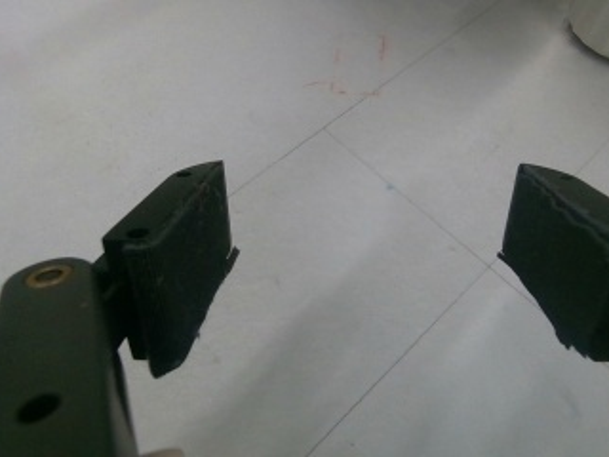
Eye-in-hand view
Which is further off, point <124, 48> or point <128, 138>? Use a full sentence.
Looking at point <124, 48> and point <128, 138>, the one further back is point <124, 48>.
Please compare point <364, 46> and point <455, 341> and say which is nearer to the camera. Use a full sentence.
Measured from the camera, the closer of point <364, 46> and point <455, 341> is point <455, 341>.
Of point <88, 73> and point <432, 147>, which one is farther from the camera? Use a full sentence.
In this photo, of point <432, 147> and point <88, 73>, the more distant one is point <88, 73>.
